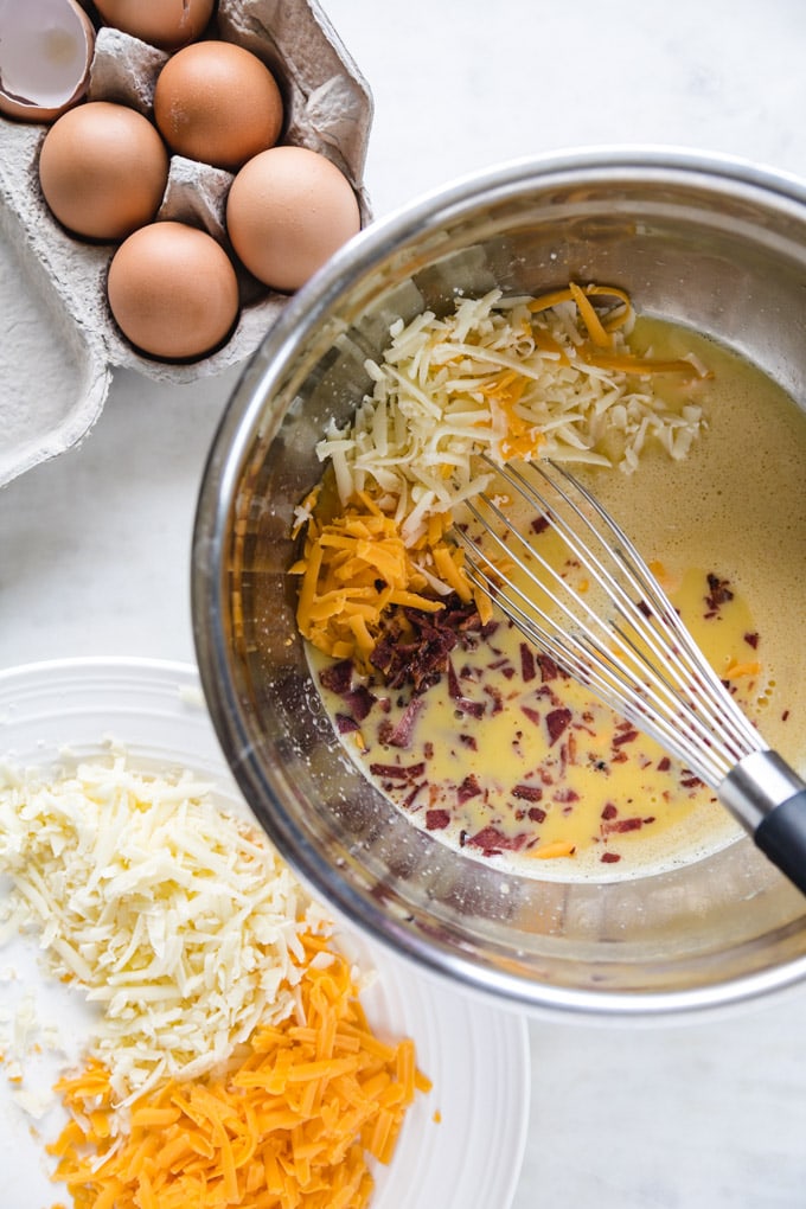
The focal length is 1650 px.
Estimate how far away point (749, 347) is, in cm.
56.6
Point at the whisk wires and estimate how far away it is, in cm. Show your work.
Location: (602, 614)
Endpoints: (488, 460), (735, 762)
Size in the image = sqrt((735 - 488)**2 + (762 - 460)**2) = 390 px
True size ~ 13.4 cm
Distance = focal length * true size / size in the image = 1650 * 13.4 / 390 = 56.7 cm
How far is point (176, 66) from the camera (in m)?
0.55
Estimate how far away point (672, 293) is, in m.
0.56
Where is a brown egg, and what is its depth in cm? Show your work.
Location: (290, 215)
Endpoints: (264, 283), (313, 152)
Size in the image = sqrt((313 - 264)**2 + (283 - 152)**2) = 140 px
True size ~ 4.6 cm
Distance = focal length * true size / size in the image = 1650 * 4.6 / 140 = 54.2 cm
